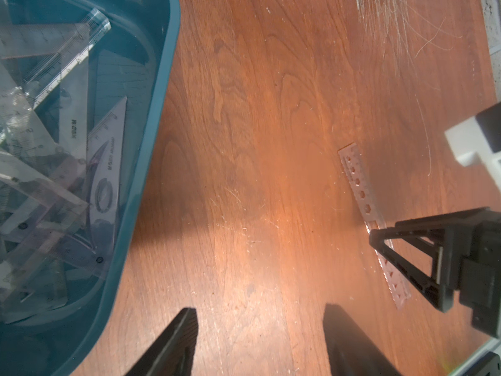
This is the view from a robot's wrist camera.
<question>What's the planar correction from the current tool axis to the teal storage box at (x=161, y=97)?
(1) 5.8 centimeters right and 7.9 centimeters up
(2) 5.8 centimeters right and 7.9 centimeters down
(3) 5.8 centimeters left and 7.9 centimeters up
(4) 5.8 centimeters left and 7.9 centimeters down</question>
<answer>(3) 5.8 centimeters left and 7.9 centimeters up</answer>
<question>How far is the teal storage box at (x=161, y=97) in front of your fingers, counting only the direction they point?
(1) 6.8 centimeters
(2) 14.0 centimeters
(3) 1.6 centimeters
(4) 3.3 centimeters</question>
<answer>(1) 6.8 centimeters</answer>
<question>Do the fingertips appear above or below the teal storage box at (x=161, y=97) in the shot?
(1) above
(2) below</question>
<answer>(2) below</answer>
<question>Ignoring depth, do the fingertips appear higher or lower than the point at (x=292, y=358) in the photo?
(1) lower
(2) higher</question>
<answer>(2) higher</answer>
